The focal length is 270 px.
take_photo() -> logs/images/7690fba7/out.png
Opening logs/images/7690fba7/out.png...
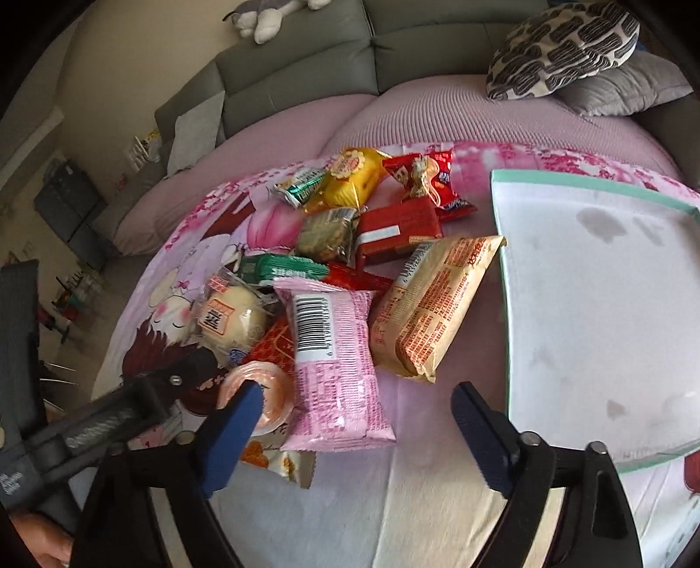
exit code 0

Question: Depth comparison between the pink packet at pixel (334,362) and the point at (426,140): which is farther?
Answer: It would be the point at (426,140).

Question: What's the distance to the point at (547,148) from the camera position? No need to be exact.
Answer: 229 millimetres or so.

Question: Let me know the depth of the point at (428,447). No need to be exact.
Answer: Maybe 133 millimetres.

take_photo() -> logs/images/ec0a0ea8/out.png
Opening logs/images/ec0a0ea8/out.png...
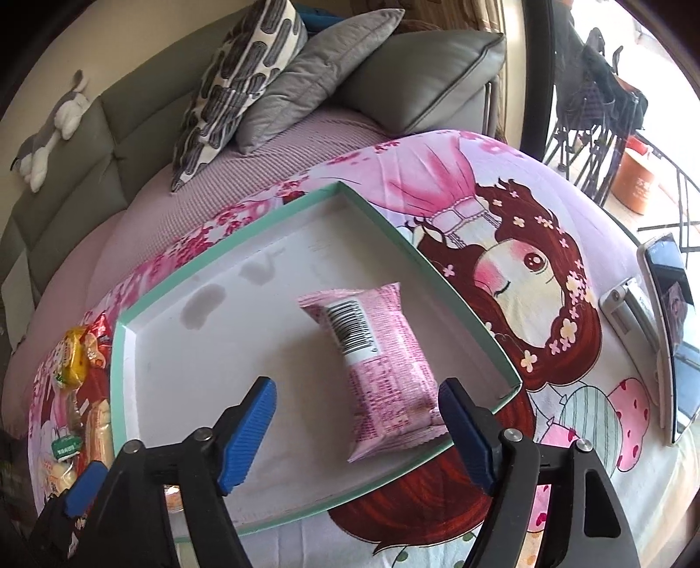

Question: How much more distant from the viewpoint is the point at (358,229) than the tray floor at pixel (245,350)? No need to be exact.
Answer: 37 millimetres, approximately.

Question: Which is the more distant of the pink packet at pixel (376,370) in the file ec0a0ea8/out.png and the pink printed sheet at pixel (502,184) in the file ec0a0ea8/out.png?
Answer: It's the pink printed sheet.

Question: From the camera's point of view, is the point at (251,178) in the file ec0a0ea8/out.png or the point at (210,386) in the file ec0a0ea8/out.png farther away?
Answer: That would be the point at (251,178) in the file ec0a0ea8/out.png.

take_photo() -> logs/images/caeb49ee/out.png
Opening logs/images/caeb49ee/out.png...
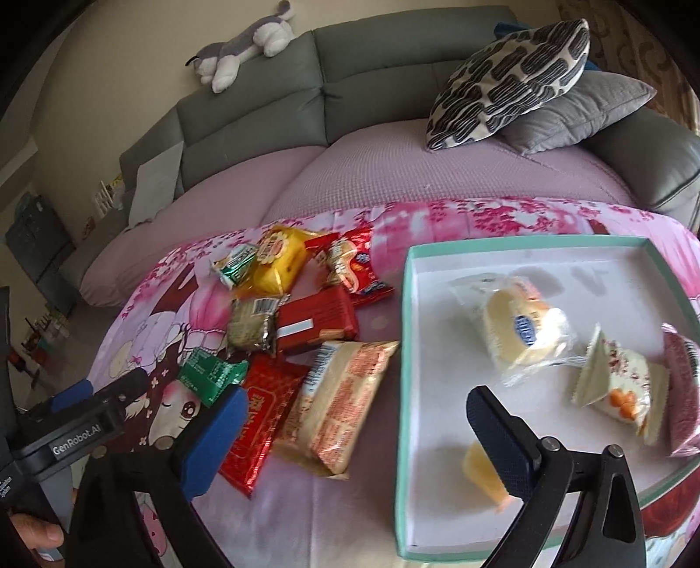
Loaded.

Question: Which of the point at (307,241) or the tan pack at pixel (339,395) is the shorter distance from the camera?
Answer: The tan pack at pixel (339,395) is nearer the lens.

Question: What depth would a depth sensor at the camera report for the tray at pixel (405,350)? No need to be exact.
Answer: 167 millimetres or so.

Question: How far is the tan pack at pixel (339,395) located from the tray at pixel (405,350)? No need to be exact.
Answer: It comes to 50 millimetres.

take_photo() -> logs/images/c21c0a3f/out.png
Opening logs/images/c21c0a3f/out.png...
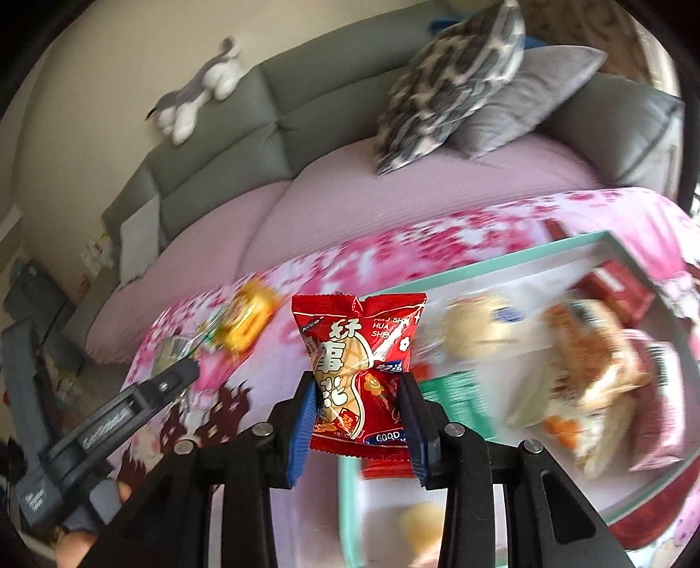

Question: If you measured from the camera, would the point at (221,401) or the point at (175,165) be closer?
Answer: The closer one is the point at (221,401).

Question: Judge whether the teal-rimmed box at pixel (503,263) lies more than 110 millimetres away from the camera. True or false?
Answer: True.

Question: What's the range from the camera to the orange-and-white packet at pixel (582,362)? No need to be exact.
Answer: Close to 123 millimetres.

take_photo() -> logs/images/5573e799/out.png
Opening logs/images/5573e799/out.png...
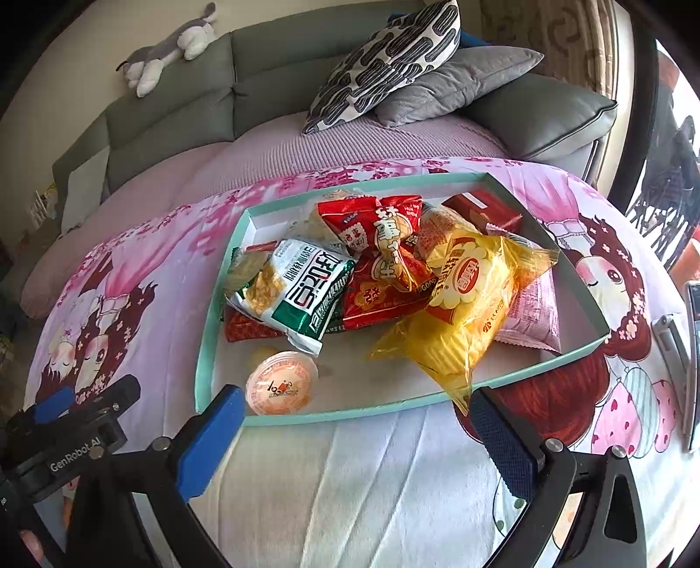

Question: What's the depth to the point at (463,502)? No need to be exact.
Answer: The point at (463,502) sits about 114 millimetres away.

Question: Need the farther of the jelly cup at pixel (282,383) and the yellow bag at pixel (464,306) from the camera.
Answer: The jelly cup sits farther back.

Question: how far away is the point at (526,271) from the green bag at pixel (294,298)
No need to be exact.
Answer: They're about 136 millimetres apart.

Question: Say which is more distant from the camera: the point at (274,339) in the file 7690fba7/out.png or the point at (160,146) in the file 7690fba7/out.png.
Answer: The point at (160,146) in the file 7690fba7/out.png sits farther back.

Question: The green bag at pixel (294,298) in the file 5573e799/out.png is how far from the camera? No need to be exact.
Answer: Close to 148 millimetres.

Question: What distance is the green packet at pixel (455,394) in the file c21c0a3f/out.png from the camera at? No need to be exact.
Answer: Around 160 millimetres.

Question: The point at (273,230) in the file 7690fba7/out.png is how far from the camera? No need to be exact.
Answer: Around 293 millimetres.

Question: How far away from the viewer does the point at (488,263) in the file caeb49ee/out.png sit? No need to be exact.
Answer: It's roughly 224 millimetres from the lens.

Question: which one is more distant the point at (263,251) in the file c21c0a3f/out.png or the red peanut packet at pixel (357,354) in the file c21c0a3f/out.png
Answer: My answer is the point at (263,251) in the file c21c0a3f/out.png.

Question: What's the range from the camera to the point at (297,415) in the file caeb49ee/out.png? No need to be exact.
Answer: Approximately 156 millimetres.

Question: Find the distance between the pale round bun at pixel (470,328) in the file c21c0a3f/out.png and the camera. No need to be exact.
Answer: About 169 millimetres from the camera.

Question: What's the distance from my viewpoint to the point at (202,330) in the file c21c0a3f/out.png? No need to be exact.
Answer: Close to 345 millimetres.

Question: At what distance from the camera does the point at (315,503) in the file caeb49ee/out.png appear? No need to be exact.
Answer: 143 millimetres.

